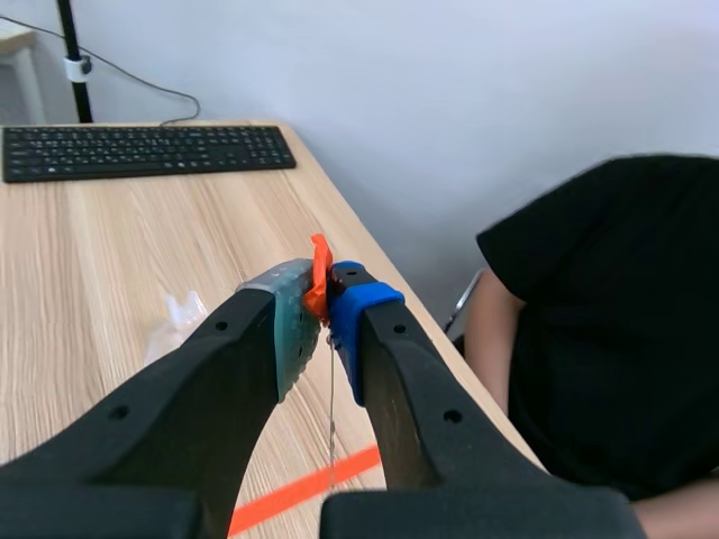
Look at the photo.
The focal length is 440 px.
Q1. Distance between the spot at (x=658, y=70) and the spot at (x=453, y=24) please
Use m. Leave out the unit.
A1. 0.325

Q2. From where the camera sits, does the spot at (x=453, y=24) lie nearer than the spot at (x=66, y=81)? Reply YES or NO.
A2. YES

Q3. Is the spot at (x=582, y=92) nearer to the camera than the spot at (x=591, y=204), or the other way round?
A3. spot at (x=591, y=204)

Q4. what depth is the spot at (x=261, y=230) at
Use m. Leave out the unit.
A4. 0.640

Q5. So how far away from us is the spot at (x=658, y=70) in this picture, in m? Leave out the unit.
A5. 0.670

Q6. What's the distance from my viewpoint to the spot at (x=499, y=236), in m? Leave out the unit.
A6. 0.696

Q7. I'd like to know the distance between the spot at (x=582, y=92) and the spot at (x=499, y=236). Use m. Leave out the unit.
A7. 0.281

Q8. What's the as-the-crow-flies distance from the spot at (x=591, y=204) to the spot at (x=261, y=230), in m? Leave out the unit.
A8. 0.460

